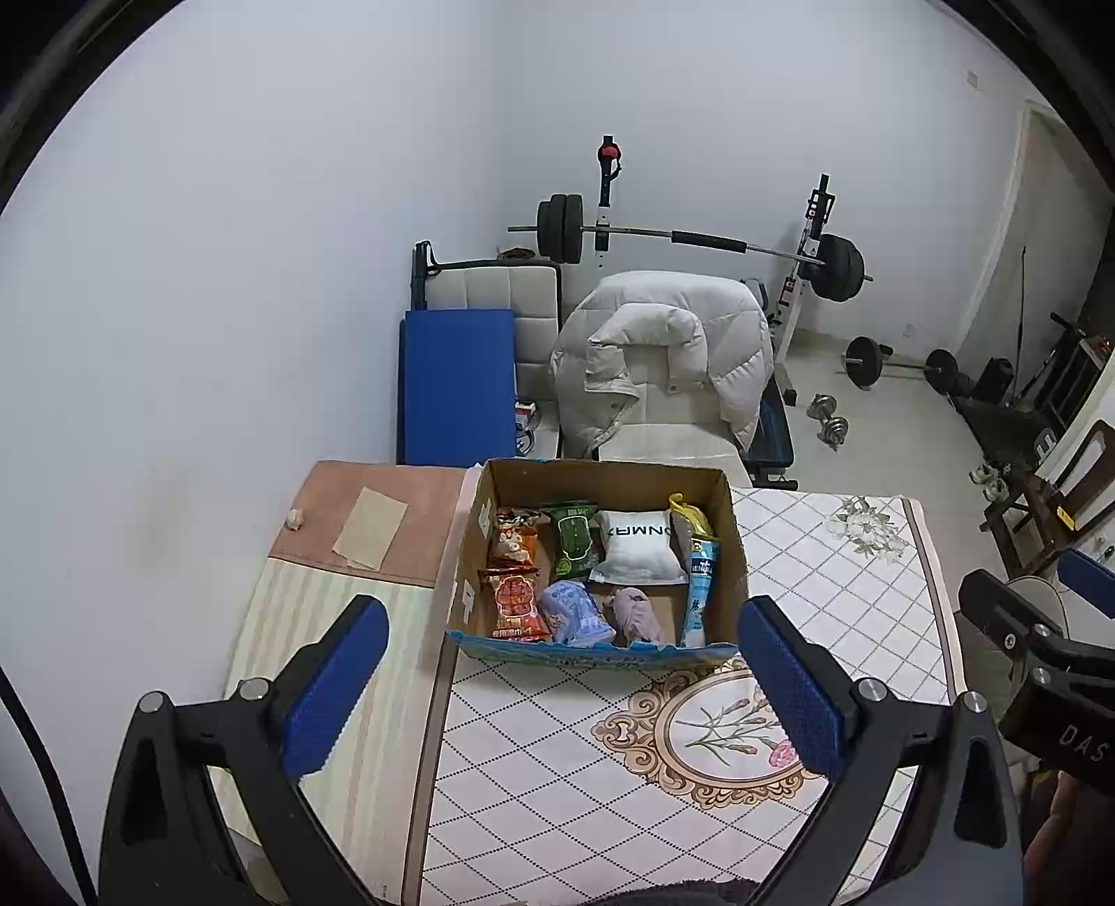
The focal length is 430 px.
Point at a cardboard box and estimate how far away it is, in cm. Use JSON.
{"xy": [509, 482], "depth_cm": 61.7}
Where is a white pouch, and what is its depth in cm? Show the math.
Position in the image: (640, 555)
Opposite edges: (639, 512), (639, 585)
Apparent size = 585 − 512 = 73 px
Physical size ≈ 9.9 cm
Distance = focal length × physical size ÷ apparent size = 430 × 9.9 ÷ 73 = 58.3 cm
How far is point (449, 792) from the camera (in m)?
0.40
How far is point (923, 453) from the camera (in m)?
1.70
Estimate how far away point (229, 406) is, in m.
0.48
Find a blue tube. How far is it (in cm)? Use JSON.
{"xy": [702, 555], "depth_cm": 53.9}
